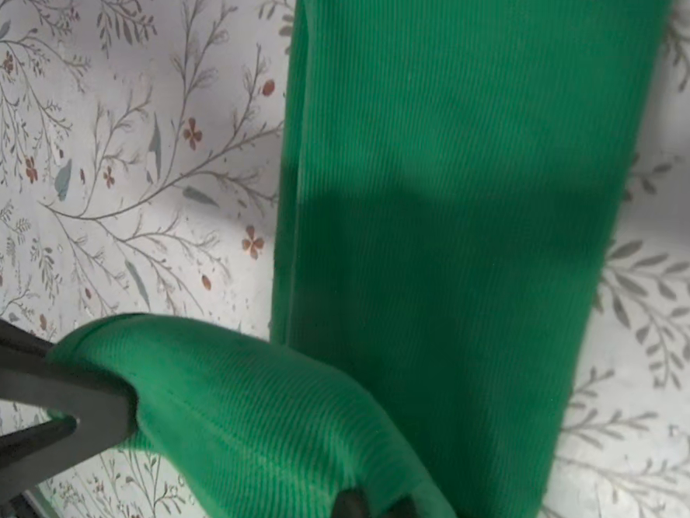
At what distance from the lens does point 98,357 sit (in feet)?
0.527

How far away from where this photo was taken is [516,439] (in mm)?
162

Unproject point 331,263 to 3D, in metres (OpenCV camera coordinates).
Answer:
(-0.004, 0.001, 0.185)

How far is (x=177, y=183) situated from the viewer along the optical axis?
274 millimetres

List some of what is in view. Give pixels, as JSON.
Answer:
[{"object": "hem", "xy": [265, 416]}]

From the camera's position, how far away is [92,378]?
0.159 metres

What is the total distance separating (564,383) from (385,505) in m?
0.088

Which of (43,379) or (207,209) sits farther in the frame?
(207,209)

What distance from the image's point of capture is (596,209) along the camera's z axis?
139 mm

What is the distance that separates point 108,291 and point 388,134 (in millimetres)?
242

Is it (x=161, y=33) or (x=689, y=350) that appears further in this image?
(x=161, y=33)

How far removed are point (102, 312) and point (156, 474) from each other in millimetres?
100

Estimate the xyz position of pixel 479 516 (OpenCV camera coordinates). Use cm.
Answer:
(4.4, 7.8, 17.1)

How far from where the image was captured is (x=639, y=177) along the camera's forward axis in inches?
5.33

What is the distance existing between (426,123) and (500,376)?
0.076 m

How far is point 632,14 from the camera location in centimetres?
12.5

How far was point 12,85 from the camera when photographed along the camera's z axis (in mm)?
390

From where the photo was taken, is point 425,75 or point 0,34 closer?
point 425,75
